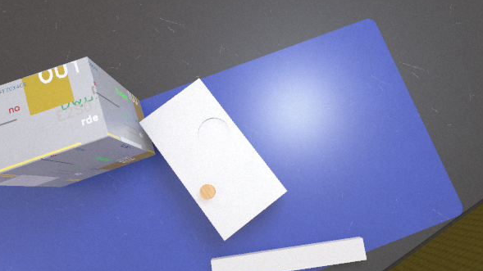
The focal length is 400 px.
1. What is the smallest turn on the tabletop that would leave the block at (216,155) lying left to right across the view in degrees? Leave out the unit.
52
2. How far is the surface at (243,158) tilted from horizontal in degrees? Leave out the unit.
0
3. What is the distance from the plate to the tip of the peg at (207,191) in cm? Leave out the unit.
1.1
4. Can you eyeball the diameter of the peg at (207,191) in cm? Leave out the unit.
1.5
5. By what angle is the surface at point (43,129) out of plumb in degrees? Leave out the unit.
90
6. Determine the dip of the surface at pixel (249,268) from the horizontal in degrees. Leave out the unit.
0
